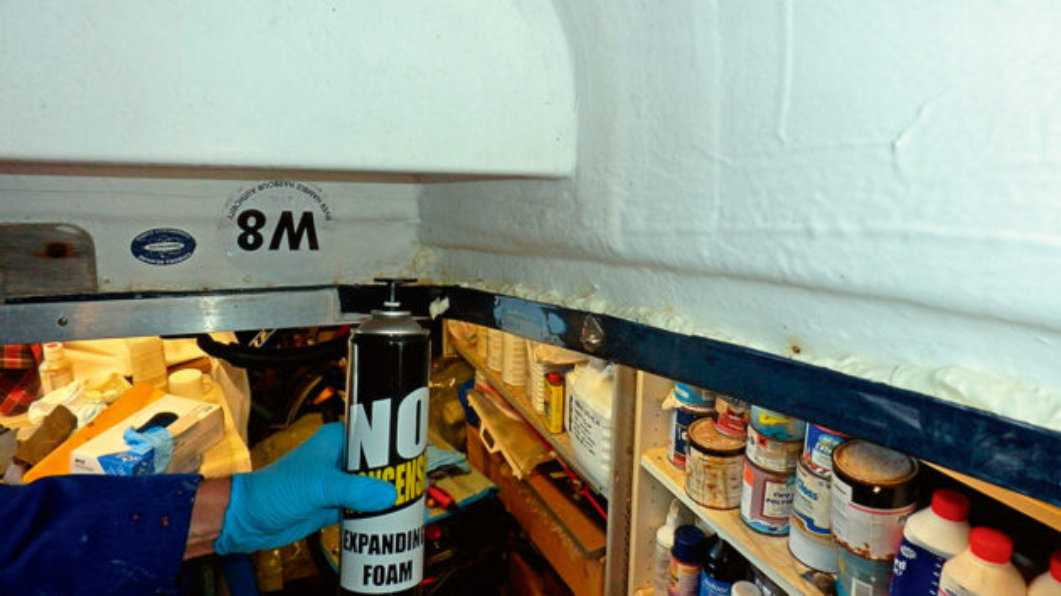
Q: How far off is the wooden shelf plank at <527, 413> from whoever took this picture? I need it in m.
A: 1.294 metres from the camera.
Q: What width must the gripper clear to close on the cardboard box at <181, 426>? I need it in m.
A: That'd be about 0.107 metres.
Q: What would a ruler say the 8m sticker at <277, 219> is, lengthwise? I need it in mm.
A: Looks like 97 millimetres.
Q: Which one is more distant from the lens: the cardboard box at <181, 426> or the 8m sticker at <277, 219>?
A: Farther: the cardboard box
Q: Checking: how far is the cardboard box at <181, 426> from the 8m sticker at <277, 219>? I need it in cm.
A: Roughly 68.3 centimetres.
